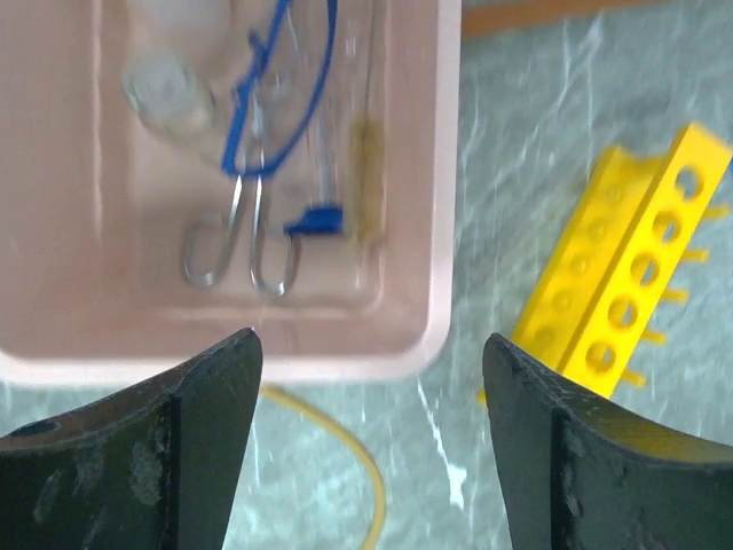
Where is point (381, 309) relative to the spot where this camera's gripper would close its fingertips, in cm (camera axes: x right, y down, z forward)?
(1.0, 0.6, 19.6)

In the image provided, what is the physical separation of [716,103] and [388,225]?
315 mm

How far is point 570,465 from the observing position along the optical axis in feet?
0.241

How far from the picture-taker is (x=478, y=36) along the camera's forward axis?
0.377 metres

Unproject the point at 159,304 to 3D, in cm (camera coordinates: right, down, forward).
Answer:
(-14.4, 2.1, 35.3)

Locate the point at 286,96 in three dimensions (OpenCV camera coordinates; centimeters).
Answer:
(-5.7, -12.8, 35.8)

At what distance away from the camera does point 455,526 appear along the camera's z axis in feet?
1.309

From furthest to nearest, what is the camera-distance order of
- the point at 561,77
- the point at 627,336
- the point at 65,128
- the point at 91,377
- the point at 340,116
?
the point at 561,77 > the point at 340,116 > the point at 627,336 > the point at 65,128 > the point at 91,377

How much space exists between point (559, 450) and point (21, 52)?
27.9 centimetres

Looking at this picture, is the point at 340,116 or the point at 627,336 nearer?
the point at 627,336

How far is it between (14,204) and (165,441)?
20.1cm

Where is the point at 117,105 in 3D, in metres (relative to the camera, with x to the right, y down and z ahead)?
(-0.161, -0.109, 0.327)

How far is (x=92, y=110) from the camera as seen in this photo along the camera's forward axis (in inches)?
11.96

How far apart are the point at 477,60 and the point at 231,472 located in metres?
0.355

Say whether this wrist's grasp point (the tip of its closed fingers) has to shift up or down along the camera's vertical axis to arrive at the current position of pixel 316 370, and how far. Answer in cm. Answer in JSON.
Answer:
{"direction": "down", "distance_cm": 2.6}

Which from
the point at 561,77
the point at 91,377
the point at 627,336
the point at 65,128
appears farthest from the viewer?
the point at 561,77

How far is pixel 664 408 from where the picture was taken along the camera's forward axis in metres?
0.417

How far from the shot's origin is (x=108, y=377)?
219 mm

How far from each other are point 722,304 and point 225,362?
0.461 meters

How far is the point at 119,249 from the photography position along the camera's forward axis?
33.5 cm

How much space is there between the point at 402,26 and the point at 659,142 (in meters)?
0.249

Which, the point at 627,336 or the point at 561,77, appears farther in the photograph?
the point at 561,77

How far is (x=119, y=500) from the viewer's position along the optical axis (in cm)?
7.3

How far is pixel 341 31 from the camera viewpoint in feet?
1.189

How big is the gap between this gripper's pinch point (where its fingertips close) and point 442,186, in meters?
0.109

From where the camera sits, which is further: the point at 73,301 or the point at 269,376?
the point at 73,301

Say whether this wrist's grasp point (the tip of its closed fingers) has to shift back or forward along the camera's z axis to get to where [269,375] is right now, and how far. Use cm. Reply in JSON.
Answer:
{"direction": "forward", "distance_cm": 7.8}
